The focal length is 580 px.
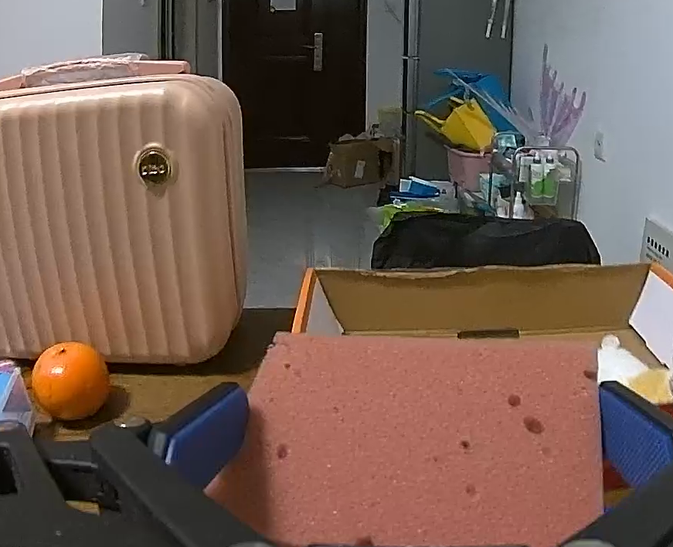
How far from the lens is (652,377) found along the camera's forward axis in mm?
338

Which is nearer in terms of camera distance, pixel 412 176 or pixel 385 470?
pixel 385 470

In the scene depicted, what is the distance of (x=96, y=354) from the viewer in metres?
0.429

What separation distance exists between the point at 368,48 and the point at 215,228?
14.509 ft

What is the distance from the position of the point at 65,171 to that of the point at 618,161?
64.18 inches

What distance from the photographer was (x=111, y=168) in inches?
16.15

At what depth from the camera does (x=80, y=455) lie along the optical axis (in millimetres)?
94

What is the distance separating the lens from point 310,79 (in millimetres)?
4578

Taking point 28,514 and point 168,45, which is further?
point 168,45

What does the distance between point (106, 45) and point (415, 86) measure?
157.3 cm

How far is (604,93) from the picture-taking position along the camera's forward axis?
1676 millimetres

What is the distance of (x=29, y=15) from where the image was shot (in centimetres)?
230.6

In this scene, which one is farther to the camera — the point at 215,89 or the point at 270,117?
the point at 270,117

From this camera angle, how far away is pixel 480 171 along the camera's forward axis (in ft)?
8.213

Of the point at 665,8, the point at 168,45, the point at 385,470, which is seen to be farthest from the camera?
the point at 168,45

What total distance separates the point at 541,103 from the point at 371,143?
6.515ft

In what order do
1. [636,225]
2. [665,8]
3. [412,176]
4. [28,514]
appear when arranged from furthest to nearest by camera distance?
[412,176], [636,225], [665,8], [28,514]

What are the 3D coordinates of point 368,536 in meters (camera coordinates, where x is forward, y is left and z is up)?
(0.126, -0.006, -0.062)

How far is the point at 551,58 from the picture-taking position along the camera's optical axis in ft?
7.101

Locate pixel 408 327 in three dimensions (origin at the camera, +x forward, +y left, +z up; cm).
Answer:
(53.0, -6.6, -5.0)

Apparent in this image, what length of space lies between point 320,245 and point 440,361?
2945 millimetres

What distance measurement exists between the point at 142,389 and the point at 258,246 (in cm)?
264.8

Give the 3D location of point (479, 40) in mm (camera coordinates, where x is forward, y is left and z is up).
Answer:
(2762, -717, 1209)
